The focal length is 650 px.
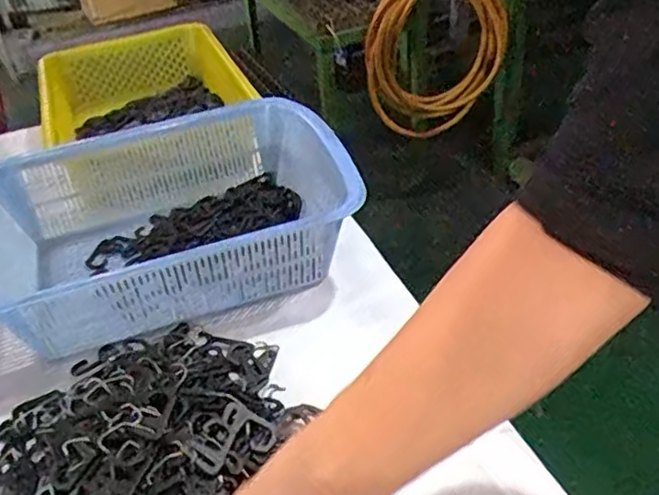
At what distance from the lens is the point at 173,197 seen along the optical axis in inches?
30.13

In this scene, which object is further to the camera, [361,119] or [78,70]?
[361,119]

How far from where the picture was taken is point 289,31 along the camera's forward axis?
97.35 inches

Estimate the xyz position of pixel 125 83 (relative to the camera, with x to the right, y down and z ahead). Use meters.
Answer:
(-0.320, -0.257, 1.015)

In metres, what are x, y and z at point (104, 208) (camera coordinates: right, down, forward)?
(-0.260, -0.045, 0.743)

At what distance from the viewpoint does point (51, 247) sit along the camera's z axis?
0.704 m

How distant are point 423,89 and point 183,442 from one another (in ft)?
4.789

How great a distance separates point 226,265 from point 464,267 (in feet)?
0.893

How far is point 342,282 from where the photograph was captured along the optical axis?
63.8 cm

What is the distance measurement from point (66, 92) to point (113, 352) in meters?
0.513

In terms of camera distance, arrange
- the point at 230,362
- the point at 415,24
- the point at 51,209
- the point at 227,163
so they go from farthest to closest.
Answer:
the point at 415,24 > the point at 227,163 > the point at 51,209 > the point at 230,362

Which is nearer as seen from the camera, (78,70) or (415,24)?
(78,70)

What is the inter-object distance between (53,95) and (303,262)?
525 millimetres

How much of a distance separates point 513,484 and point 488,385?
150 millimetres

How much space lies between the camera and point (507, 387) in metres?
0.333

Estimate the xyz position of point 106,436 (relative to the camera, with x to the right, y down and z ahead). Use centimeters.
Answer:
(-15.6, 13.2, 44.8)

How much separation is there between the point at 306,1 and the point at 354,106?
701mm

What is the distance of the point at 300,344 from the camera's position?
58.0 cm

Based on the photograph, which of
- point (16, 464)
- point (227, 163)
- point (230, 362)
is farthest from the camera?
point (227, 163)

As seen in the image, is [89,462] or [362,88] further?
[362,88]

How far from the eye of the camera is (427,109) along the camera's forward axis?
1719 mm

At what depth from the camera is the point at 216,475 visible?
42.8 cm

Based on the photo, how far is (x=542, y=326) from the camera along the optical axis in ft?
1.087
